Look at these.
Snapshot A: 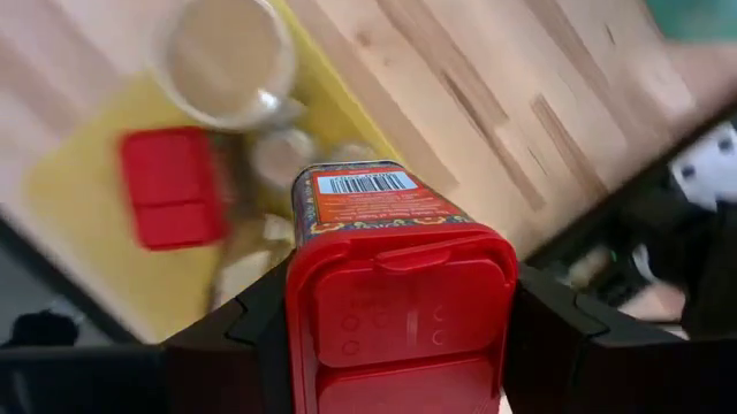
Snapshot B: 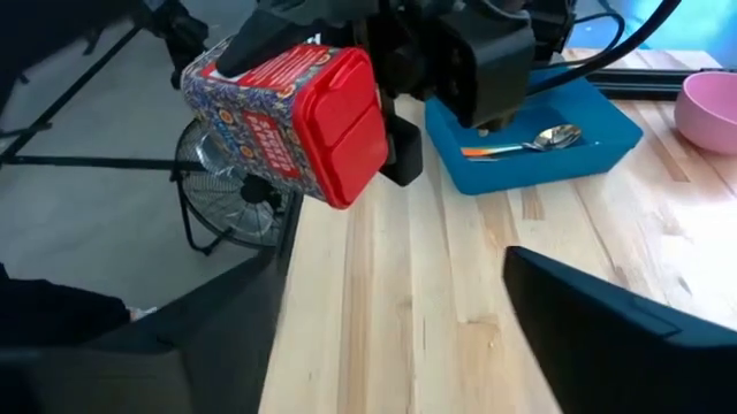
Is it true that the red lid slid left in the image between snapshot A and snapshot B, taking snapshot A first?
no
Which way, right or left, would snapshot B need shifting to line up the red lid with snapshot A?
left
